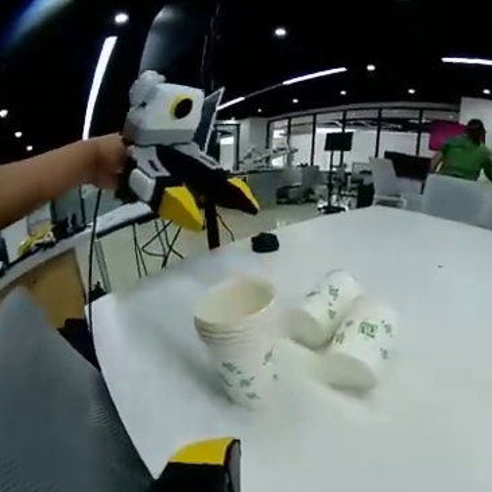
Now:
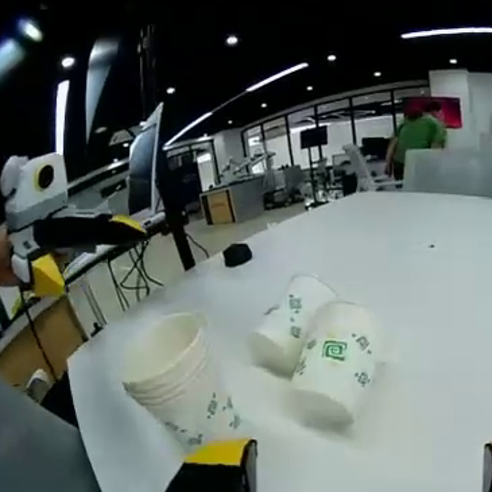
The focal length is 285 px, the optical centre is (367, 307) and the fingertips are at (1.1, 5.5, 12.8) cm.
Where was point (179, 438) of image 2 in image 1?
[231, 380]
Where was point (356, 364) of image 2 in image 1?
[382, 343]
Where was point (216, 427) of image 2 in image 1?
[266, 374]
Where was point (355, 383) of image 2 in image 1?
[380, 357]
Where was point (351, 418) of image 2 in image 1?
[374, 384]
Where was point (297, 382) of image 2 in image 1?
[335, 348]
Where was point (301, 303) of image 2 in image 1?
[338, 293]
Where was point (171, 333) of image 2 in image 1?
[250, 289]
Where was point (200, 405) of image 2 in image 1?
[259, 353]
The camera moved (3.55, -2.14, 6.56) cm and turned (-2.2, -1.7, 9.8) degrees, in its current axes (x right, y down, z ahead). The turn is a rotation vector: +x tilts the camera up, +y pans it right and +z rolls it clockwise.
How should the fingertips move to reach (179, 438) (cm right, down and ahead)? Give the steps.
In image 1: (231, 380)
Lens distortion: too large to triangulate
Depth by eye ≈ 15.8 cm
Right of the camera ≈ -13.7 cm
Down from the camera ≈ 9.6 cm
Offset = (right, down, depth) − fingertips = (-13.7, 9.6, 15.8) − (1.1, 5.5, 12.8) = (-14.8, 4.1, 3.0) cm
Is that point where the fingertips would close? no
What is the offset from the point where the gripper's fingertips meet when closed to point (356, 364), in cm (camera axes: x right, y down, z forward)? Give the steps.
In image 1: (382, 343)
Lens distortion: small
Corrected for the turn = (382, 343) rotated by (2.2, 1.7, -9.8) degrees = (395, 328)
Disparity in x = 395 − 356 = 39 px
Pixels from centre = 395 − 367 = 28 px
Depth = (focal length × move right − pixels from centre × move ahead) ÷ disparity = (285 × 3.55 − 28 × 6.56) ÷ 39 = (1011.75 − 183.68) ÷ 39 = 828.07 ÷ 39 = 21.2 cm
Right of the camera = (x − centre x) × depth ÷ focal length = (356 − 367) × 21.2 ÷ 285 = -0.8 cm
Down from the camera = (y − centre y) × depth ÷ focal length = (364 − 307) × 21.2 ÷ 285 = 4.2 cm
Offset = (right, down, depth) − fingertips = (-0.8, 4.2, 21.2) − (1.1, 5.5, 12.8) = (-1.9, -1.3, 8.4) cm
Is that point where the fingertips would close? no
